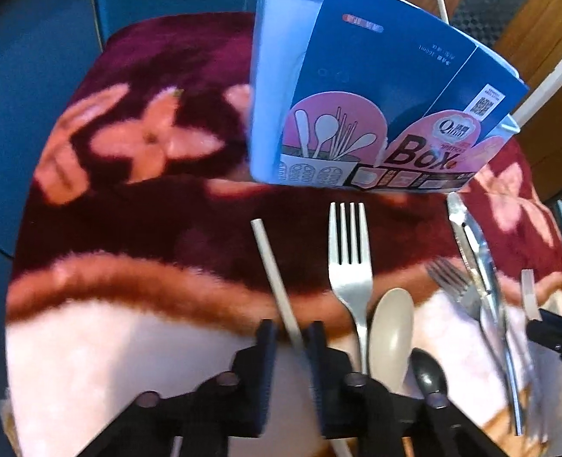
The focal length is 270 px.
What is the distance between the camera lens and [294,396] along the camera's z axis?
108 mm

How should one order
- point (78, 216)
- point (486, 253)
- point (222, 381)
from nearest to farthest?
point (222, 381), point (78, 216), point (486, 253)

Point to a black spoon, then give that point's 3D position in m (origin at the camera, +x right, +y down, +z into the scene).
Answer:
[428, 371], at (0.078, 0.074, 0.110)

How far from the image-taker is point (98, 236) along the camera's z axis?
12.7 cm

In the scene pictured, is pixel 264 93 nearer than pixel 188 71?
Yes

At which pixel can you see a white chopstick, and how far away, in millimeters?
(273, 266), 132 millimeters

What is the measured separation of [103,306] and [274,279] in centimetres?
9.2

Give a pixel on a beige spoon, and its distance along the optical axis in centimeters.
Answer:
[391, 335], 12.0 centimeters

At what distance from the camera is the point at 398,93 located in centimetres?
9.9

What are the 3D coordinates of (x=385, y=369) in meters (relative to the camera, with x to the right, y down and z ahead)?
(0.053, 0.071, 0.113)

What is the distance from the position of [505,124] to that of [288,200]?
0.154m

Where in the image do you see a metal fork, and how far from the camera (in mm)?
(350, 262), 137 mm

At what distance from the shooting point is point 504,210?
0.193 meters

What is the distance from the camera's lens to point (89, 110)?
16.9 centimetres

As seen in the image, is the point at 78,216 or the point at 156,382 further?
the point at 78,216

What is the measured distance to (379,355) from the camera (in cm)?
11.6

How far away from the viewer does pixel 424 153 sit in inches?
5.26

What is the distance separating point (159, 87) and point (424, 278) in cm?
25.0

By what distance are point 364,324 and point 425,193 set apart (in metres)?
0.114

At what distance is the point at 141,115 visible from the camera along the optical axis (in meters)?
0.172

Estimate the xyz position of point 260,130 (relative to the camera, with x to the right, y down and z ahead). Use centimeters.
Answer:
(-1.1, -5.2, 13.4)
